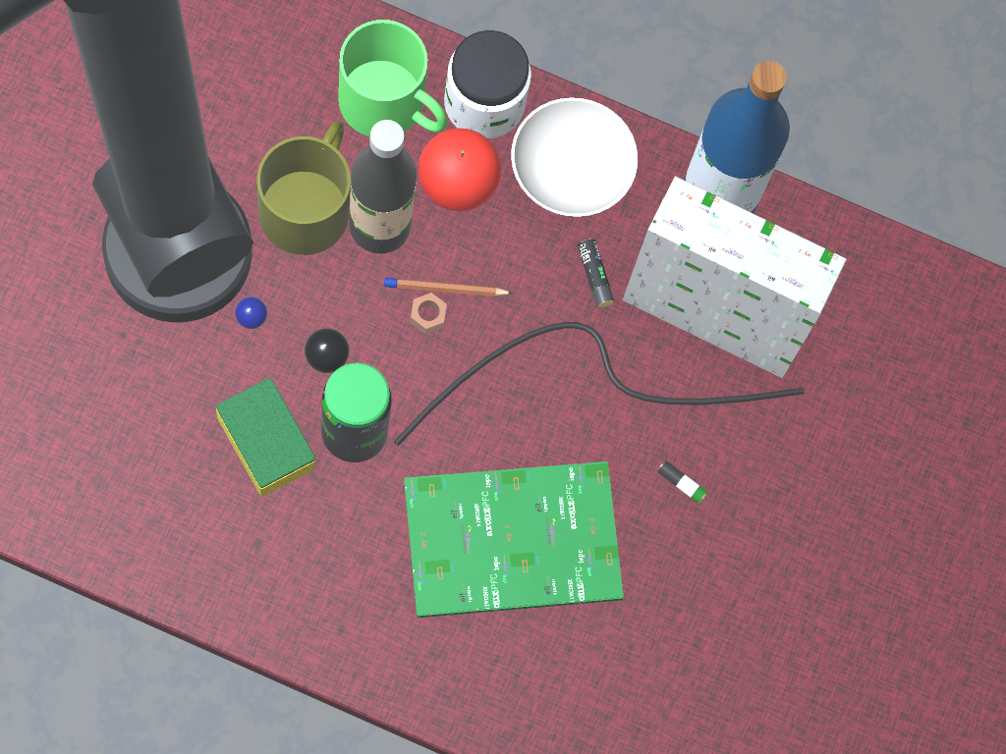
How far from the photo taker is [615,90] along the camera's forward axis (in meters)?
3.57

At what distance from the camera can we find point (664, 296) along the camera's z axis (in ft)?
8.28

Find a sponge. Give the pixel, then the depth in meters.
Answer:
(265, 437), 2.483 meters

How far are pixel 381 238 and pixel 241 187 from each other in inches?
6.19

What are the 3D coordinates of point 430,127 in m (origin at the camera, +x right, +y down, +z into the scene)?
(-0.070, -0.242, 2.592)

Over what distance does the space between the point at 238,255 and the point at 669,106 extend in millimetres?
1221

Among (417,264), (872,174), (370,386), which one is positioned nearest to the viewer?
(370,386)

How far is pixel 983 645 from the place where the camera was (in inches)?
99.00

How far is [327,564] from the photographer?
2492 mm

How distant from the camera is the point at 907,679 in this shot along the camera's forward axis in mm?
2500

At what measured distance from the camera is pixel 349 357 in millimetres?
2552

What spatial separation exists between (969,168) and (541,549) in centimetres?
130.4

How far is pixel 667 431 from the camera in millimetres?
2553

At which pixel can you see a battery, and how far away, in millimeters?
(595,273), 2575 millimeters

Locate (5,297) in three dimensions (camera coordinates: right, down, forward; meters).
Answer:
(-0.474, -0.075, 2.545)

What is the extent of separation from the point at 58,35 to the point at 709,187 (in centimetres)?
66.0

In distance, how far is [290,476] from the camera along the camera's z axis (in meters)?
2.49

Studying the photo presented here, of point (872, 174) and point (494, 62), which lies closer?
point (494, 62)

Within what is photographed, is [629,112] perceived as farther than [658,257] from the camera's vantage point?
Yes
